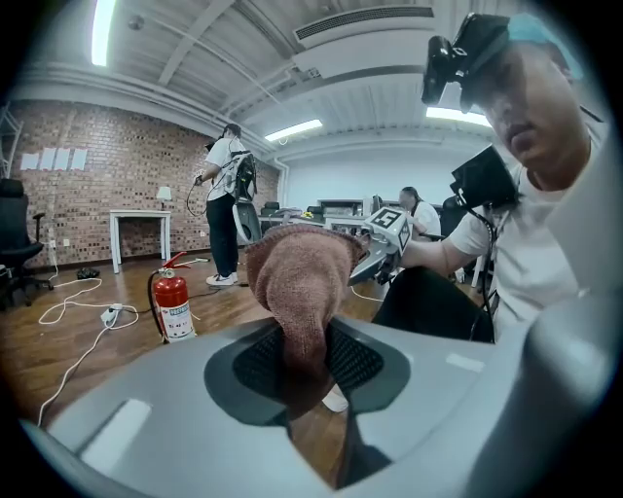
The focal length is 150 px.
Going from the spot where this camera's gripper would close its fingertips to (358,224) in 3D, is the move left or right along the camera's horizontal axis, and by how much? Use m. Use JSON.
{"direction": "right", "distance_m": 0.401}

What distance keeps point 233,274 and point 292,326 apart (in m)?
1.496

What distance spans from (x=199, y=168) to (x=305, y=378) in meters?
3.160

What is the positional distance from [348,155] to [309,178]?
1.118m

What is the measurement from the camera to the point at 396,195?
265.7 cm

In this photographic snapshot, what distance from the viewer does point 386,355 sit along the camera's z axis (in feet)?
0.159

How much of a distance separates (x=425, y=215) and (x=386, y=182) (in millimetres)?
2063

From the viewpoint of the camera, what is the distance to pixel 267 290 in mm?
85

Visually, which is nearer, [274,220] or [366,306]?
[366,306]

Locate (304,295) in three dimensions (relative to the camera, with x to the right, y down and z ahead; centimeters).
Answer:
(-0.3, 2.8, 8.4)

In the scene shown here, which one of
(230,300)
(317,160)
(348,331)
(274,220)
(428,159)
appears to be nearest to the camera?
(348,331)

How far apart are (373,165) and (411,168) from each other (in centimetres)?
79.7

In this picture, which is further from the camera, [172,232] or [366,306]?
[172,232]

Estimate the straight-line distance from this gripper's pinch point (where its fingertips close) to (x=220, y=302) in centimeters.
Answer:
116.6

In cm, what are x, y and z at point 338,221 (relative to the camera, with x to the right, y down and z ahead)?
(25.1, -23.0, 123.9)

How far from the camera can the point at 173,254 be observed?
1937 mm

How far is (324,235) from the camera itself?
4.03 inches

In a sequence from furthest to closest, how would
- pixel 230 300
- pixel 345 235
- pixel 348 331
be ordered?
1. pixel 230 300
2. pixel 345 235
3. pixel 348 331

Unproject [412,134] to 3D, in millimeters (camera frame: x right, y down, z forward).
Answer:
(1978, -2179, 2050)

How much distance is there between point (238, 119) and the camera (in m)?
2.077

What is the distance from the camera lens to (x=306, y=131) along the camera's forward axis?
2700mm

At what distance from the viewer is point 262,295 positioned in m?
0.089

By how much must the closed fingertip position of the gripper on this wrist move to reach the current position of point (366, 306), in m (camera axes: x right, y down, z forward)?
(0.457, 0.427, 0.990)

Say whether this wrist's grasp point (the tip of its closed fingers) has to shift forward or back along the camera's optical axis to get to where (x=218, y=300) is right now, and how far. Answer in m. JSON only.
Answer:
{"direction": "forward", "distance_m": 0.892}

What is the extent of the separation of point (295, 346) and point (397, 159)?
3599mm

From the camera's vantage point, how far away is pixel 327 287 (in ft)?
0.303
